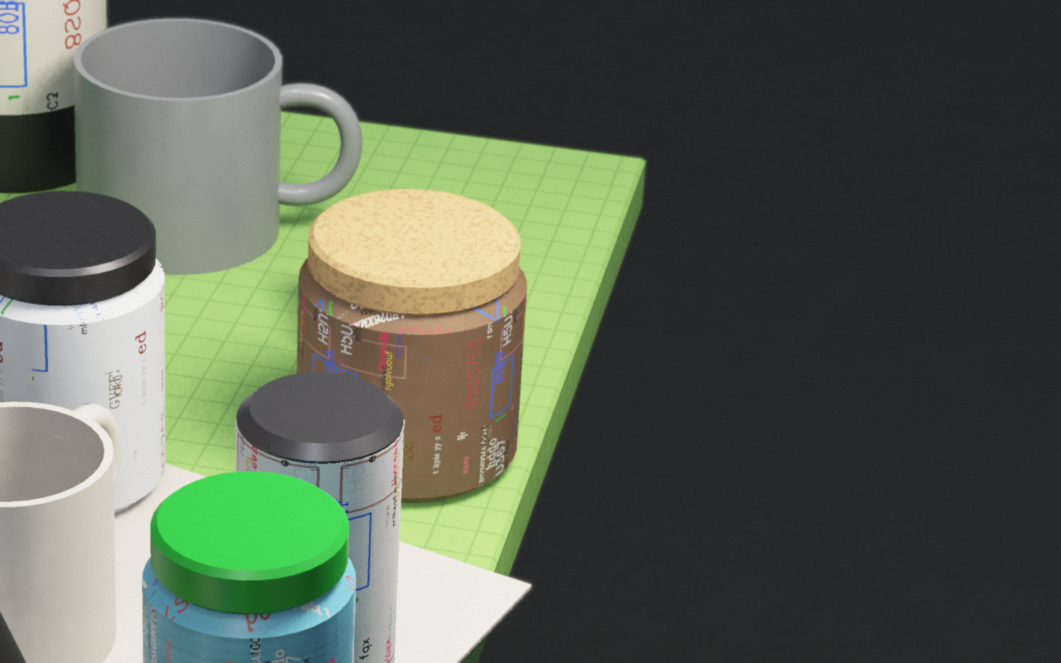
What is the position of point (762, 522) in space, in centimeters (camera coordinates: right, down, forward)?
(22.0, 18.1, 273.4)

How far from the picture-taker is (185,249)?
1.269 m

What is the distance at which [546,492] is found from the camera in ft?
9.055

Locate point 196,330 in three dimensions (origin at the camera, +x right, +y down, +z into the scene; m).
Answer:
(-0.143, -0.001, 1.231)

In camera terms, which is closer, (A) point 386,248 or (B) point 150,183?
(A) point 386,248

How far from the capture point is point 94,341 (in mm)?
1050

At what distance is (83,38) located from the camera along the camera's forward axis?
1.320 m

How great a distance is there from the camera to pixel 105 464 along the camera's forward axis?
3.230 feet

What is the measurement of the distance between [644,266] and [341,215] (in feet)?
6.830

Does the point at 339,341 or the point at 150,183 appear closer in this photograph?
the point at 339,341

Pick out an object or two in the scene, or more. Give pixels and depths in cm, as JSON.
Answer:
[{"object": "jar", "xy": [86, 320], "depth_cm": 104.6}]

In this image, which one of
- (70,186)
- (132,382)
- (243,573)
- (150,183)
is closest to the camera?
(243,573)

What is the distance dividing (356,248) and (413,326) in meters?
0.040

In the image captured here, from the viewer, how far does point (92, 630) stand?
3.281 feet

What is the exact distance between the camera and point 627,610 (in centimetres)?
259.1

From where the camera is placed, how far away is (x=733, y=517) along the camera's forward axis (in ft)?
8.987

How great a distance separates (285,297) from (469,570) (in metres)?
0.228

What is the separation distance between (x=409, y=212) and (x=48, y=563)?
8.88 inches
